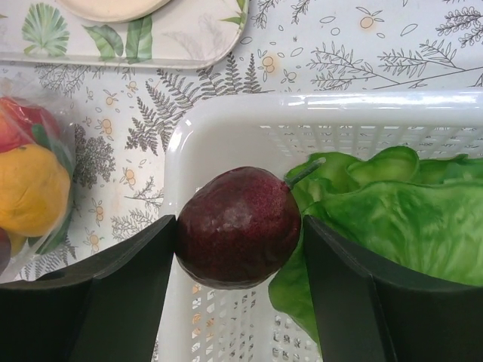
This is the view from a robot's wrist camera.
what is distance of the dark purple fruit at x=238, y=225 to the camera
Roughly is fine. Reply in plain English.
I'd estimate 12 cm.
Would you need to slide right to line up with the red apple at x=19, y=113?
No
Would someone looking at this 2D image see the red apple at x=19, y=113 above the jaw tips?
Yes.
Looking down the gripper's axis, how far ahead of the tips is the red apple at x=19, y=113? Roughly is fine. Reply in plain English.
Still 14 cm.
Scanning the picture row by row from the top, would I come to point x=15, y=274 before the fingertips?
No.
